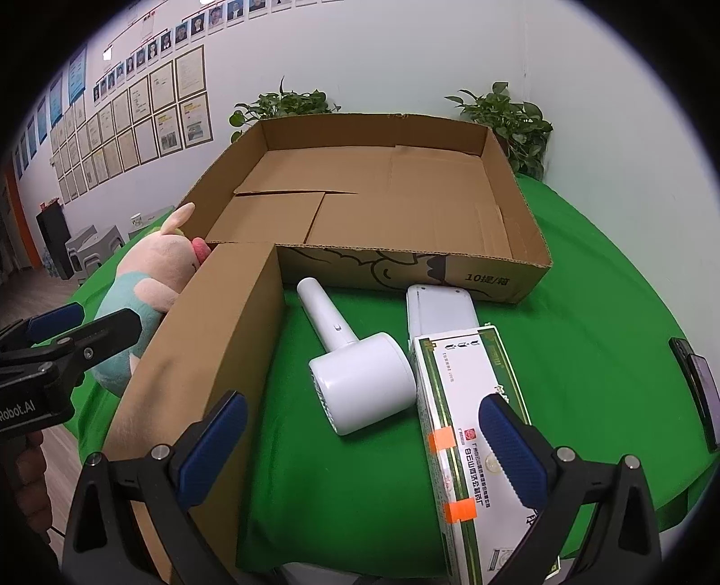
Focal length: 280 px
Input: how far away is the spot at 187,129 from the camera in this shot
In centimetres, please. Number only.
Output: 114.4
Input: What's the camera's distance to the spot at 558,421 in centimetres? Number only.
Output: 17.5
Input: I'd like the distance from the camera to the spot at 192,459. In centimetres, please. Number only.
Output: 6.2
